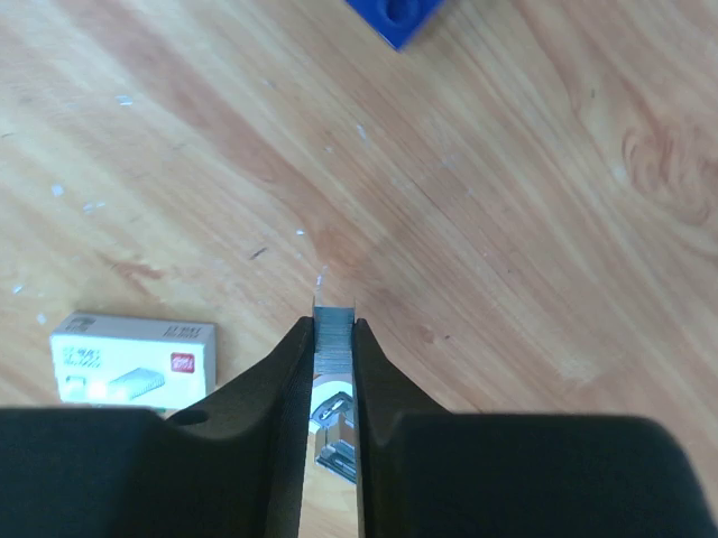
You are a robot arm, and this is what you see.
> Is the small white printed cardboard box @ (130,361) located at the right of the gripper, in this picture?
no
